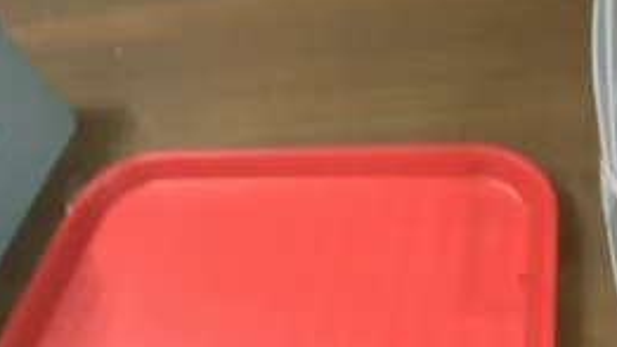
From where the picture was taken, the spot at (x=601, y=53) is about 13.0 inches away.
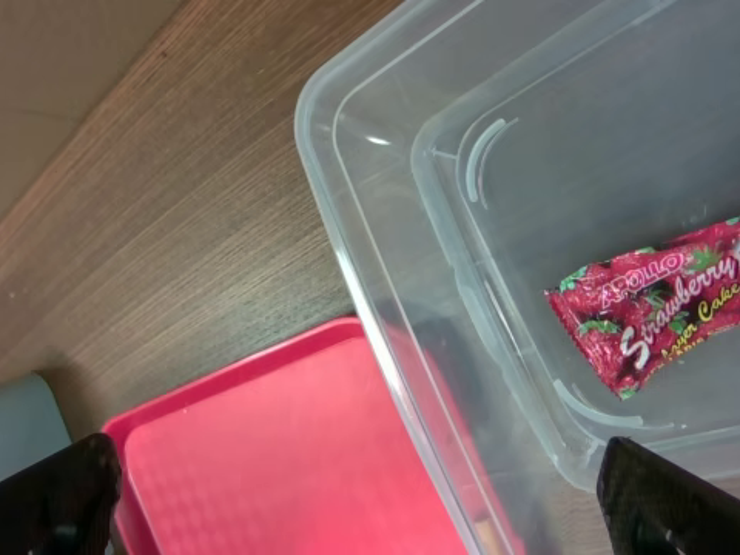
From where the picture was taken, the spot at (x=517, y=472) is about 9.7 inches away.
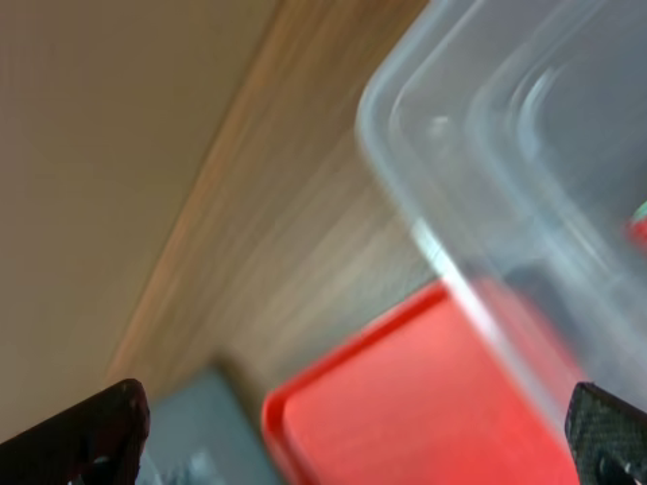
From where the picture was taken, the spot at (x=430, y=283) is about 11.1 inches away.
